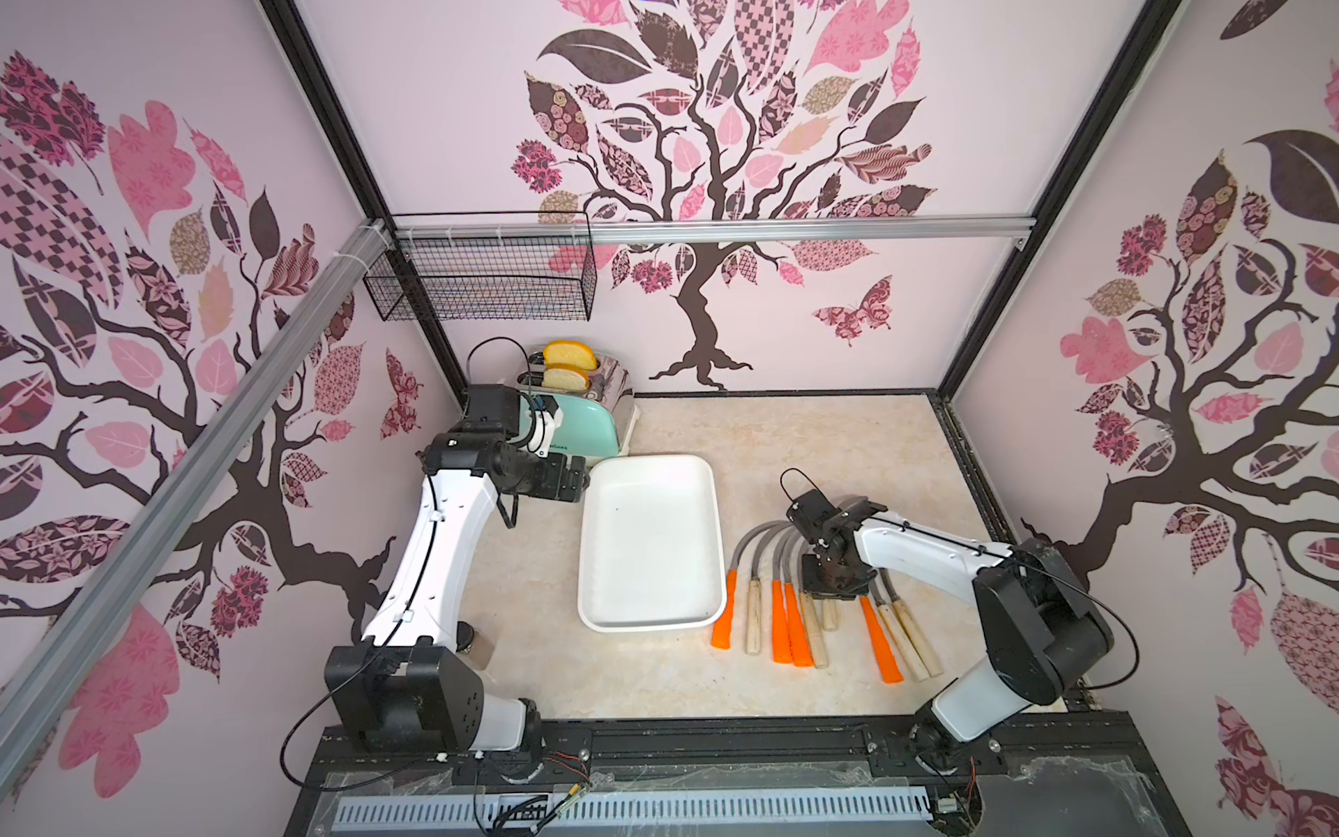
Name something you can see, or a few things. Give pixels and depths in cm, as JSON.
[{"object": "black base frame", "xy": [1070, 768], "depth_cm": 73.9}, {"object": "small glass spice jar", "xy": [468, 642], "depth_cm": 77.4}, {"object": "mint green toaster", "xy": [588, 427], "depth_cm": 100.3}, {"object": "white plastic storage tray", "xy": [651, 559], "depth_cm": 94.1}, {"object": "black wire basket", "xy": [461, 289], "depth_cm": 107.8}]
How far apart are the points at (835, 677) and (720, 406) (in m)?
0.635
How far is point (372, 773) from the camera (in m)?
0.744
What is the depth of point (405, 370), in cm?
101.8
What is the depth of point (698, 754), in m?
0.765
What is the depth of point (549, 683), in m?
0.827
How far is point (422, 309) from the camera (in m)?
1.042
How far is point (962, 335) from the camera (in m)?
1.164
